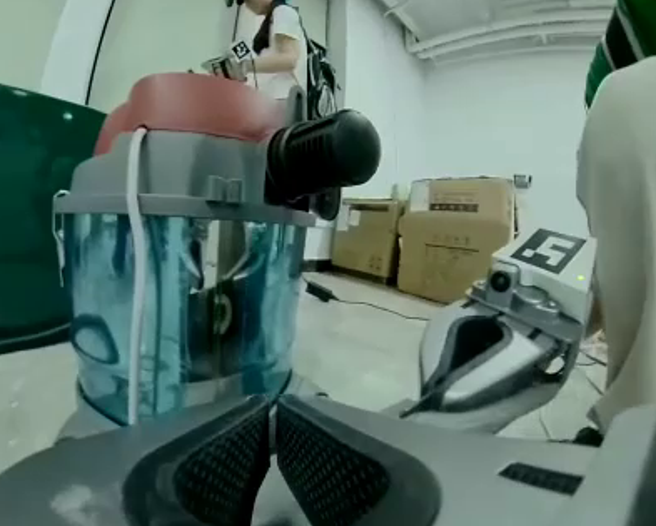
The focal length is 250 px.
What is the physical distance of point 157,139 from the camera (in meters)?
0.157

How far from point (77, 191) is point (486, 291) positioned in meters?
0.374

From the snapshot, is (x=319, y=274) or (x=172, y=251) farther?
(x=319, y=274)

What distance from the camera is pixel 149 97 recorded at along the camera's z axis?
0.159m

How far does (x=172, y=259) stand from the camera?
6.64 inches

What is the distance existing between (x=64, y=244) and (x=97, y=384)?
15.0 cm

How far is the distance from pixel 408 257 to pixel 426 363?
1356 millimetres

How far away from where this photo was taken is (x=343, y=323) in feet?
2.845

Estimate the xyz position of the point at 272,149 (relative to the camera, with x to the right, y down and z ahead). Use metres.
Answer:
(-0.042, -0.093, 0.192)

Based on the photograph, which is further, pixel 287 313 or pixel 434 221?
pixel 434 221

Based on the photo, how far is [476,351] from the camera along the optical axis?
205mm

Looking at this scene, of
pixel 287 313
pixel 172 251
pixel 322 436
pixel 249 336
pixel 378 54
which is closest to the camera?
pixel 322 436

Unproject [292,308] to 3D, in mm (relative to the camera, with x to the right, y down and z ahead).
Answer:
(-39, 52, 287)

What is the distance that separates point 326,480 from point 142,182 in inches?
8.19

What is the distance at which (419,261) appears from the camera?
1.415m

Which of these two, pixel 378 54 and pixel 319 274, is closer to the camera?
pixel 319 274

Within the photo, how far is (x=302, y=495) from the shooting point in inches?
3.03

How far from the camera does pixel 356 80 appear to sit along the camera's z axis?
6.105 feet

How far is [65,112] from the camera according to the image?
289 millimetres

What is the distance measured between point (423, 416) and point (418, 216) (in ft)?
4.539

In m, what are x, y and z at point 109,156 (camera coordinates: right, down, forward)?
(-0.174, -0.093, 0.150)

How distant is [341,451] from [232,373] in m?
0.185

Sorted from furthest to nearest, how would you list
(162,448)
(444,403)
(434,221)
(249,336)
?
(434,221) > (249,336) > (444,403) > (162,448)
